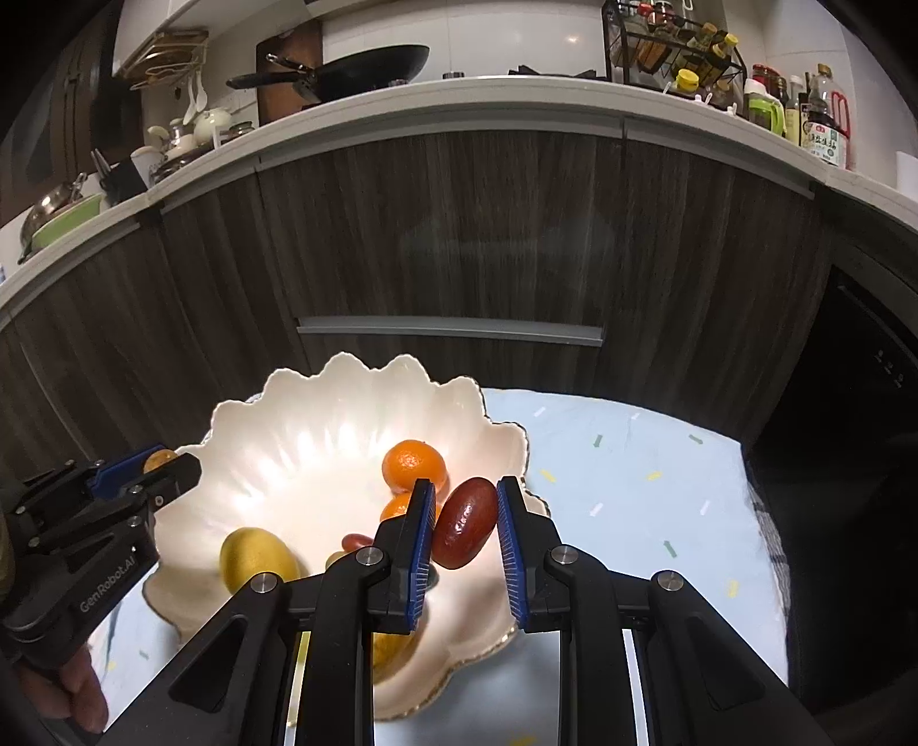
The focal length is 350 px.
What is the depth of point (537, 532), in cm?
8.5
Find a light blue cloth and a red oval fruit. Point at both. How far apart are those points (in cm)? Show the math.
Light blue cloth: pixel (638, 488), depth ≈ 25.6 cm
Red oval fruit: pixel (466, 521), depth ≈ 10.6 cm
Offset across the image ≈ 14.5 cm
Depth offset = 25.6 - 10.6 = 15.0 cm
Distance = √(offset across the image² + depth offset²) = √(14.5² + 15.0²) = 20.9 cm
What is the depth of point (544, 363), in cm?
60.3
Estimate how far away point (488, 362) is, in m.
0.625
